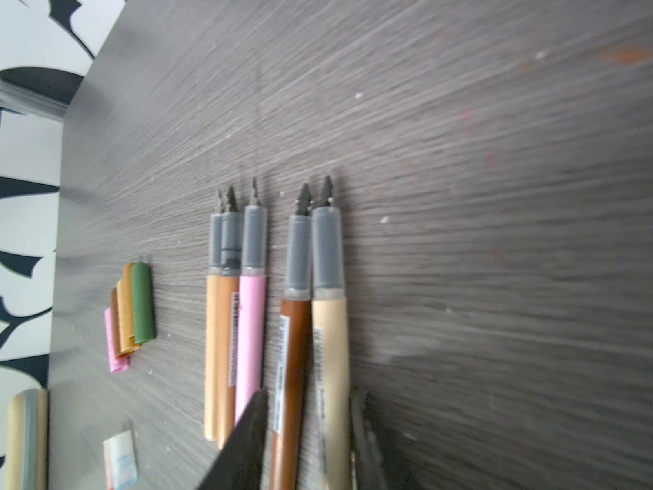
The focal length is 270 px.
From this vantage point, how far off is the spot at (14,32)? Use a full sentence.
From the lens, the spot at (14,32) is about 0.386m away.
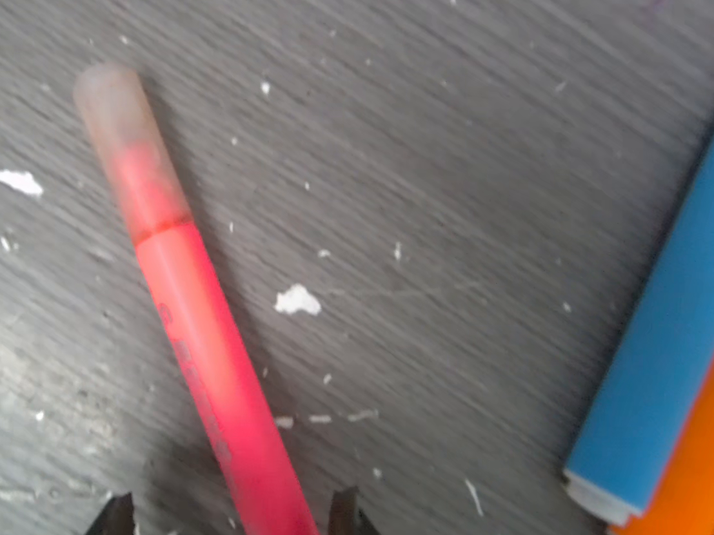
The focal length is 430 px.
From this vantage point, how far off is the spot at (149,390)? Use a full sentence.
From the lens, the spot at (149,390) is about 0.098m away.
